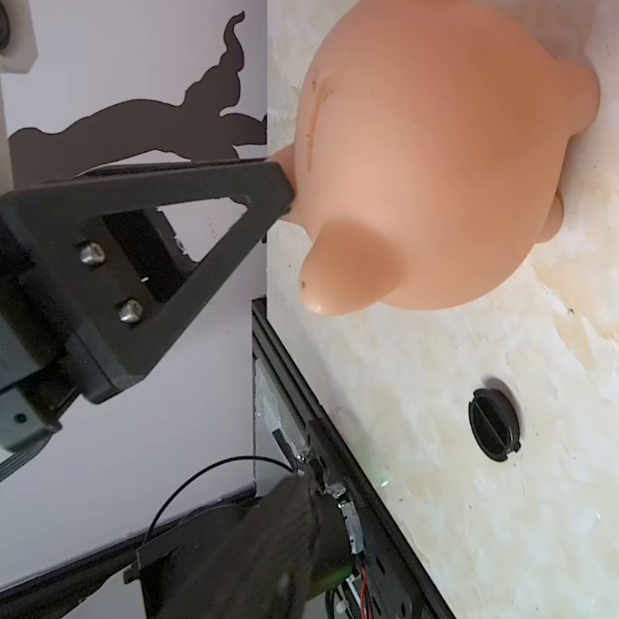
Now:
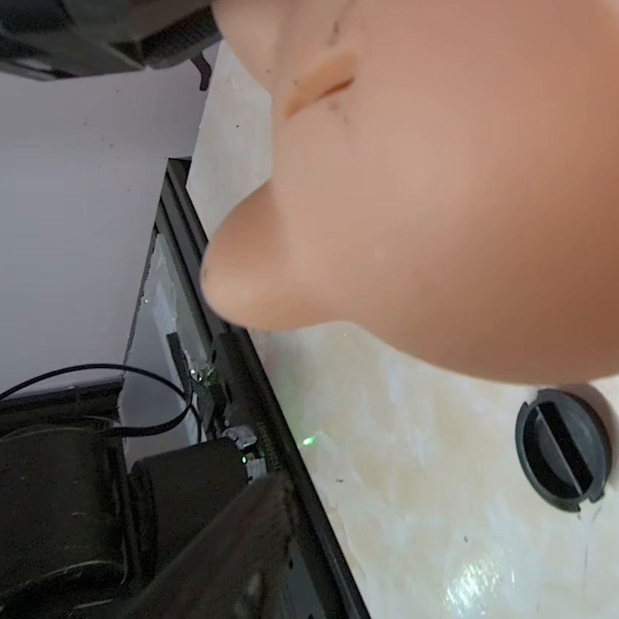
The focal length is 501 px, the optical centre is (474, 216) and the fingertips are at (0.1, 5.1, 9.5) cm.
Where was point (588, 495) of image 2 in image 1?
[510, 446]
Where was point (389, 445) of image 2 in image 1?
[420, 462]
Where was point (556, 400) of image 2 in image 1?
[484, 395]
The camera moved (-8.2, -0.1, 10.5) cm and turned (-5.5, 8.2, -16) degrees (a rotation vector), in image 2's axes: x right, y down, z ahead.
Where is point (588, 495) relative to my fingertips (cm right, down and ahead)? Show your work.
In image 1: (510, 446)
Lens distortion: small
With the camera's turn undone = (510, 446) rotated by (5.5, -8.2, 16) degrees = (383, 383)
Parallax in x = 383 - 588 = -205 px
Pixels from centre = 383 - 474 = -91 px
Depth = (focal length · move right - pixels from centre · move ahead) / parallax = (501 · (-8.2) - (-91) · 10.5) / (-205) = (-4108.2 - (-955.5)) / (-205) = -3152.7 / (-205) = 15.4 cm
Right of the camera ≈ 3.5 cm
Down from the camera ≈ 8.0 cm
From the fingertips = (right, down, depth) - fingertips = (3.5, 8.0, 15.4) - (0.1, 5.1, 9.5) = (3.4, 2.9, 5.9) cm
Between the fingers? no
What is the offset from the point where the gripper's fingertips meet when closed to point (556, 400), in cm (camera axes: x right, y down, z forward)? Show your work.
In image 1: (484, 395)
Lens distortion: small
With the camera's turn undone = (484, 395) rotated by (5.5, -8.2, 16) degrees = (371, 331)
Parallax in x = 371 - 556 = -185 px
Pixels from centre = 371 - 474 = -103 px
Depth = (focal length · move right - pixels from centre · move ahead) / parallax = (501 · (-8.2) - (-103) · 10.5) / (-185) = (-4108.2 - (-1081.5)) / (-185) = -3026.7 / (-185) = 16.4 cm
Right of the camera ≈ 2.7 cm
Down from the camera ≈ 5.6 cm
From the fingertips = (right, down, depth) - fingertips = (2.7, 5.6, 16.4) - (0.1, 5.1, 9.5) = (2.6, 0.5, 6.9) cm
Between the fingers? no
